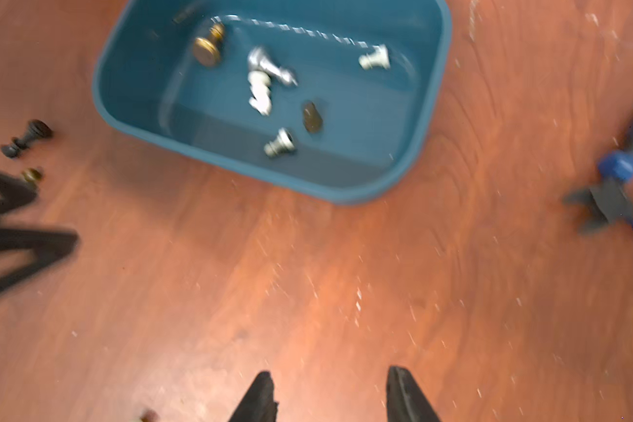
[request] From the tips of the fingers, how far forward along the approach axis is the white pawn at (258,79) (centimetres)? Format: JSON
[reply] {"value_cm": 23.4}
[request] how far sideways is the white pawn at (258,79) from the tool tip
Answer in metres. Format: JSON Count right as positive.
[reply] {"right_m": -0.070}
